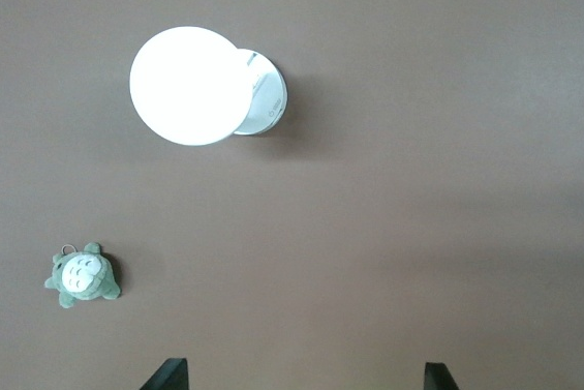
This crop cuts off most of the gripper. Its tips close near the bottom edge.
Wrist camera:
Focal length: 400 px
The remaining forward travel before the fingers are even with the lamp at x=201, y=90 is 9.6 inches.
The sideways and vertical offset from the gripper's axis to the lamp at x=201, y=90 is 4.7 inches to the left and 7.2 inches up.
